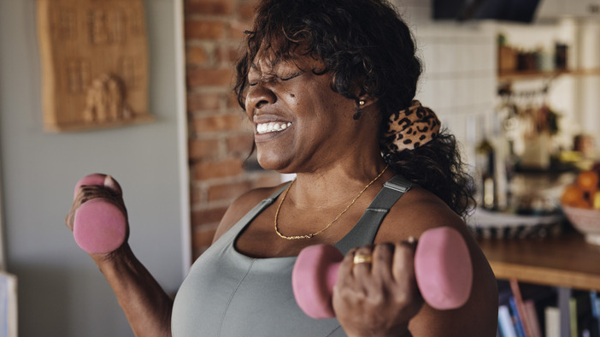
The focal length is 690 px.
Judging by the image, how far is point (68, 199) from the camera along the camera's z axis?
2060 mm

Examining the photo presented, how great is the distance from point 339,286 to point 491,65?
361cm

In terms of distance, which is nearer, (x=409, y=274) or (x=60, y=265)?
(x=409, y=274)

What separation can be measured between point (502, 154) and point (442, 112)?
1.01 m

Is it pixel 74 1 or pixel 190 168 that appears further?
pixel 190 168

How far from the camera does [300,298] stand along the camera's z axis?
674 millimetres

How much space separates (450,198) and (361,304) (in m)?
0.53

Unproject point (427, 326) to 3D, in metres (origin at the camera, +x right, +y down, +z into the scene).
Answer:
(0.15, 0.19, 0.84)

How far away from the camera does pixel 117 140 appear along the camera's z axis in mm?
2171

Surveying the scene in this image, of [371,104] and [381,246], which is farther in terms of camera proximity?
[371,104]

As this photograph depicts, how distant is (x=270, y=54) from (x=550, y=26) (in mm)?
4791

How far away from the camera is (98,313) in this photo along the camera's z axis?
7.16 feet

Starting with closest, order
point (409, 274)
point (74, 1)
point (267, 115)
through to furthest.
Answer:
point (409, 274)
point (267, 115)
point (74, 1)

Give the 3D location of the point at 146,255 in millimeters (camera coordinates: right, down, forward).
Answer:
(-505, 285, 2290)

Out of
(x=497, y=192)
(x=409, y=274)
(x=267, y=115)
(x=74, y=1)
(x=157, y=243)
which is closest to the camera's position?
(x=409, y=274)

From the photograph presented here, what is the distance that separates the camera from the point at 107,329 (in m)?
2.21

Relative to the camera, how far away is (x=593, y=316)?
2.22 metres

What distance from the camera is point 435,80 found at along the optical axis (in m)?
3.50

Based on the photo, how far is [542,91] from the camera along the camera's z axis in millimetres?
4851

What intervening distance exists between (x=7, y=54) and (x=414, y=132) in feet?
4.22

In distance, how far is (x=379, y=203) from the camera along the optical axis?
0.98 metres

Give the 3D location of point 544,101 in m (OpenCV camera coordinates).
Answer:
(1.74, -0.48, 4.92)

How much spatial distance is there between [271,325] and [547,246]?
5.55ft
